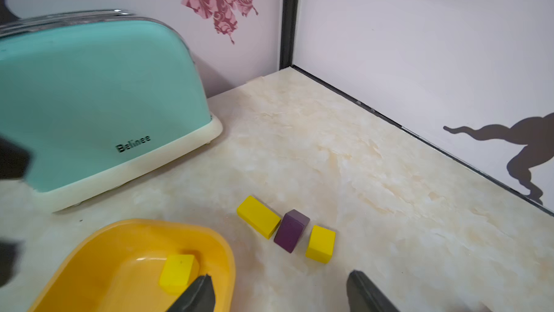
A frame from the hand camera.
Between the claim that the mint toaster is further left than the cube at [319, 251] and the claim that the cube at [319, 251] is further left than the mint toaster, which is correct, the first claim or the second claim?
a) the second claim
b) the first claim
b
Would the claim 'the mint toaster sits to the left of the cube at [319, 251] from the camera's view' be a mistake?
a) no
b) yes
a
Were the orange-yellow tray at [101, 302] exchanged with an item placed at the very middle of the picture, in which direction, left or right, would the item be carried?
a) left
b) right
a
